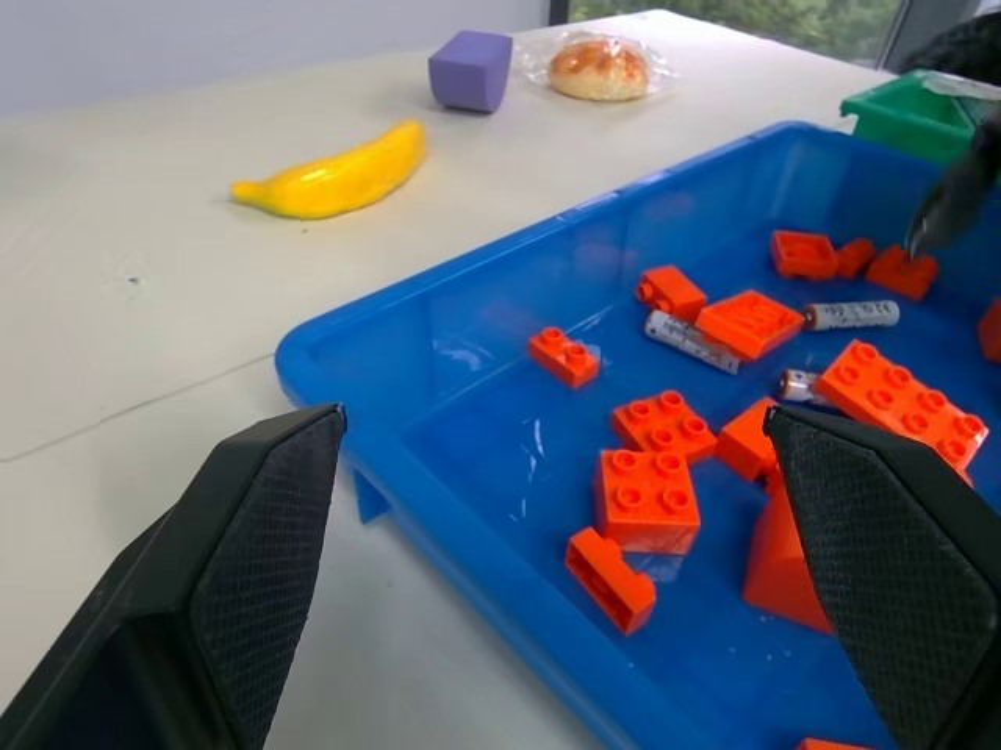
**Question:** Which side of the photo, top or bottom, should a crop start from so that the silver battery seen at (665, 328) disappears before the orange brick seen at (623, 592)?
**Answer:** top

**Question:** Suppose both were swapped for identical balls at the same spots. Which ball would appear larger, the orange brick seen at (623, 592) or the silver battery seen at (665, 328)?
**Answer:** the orange brick

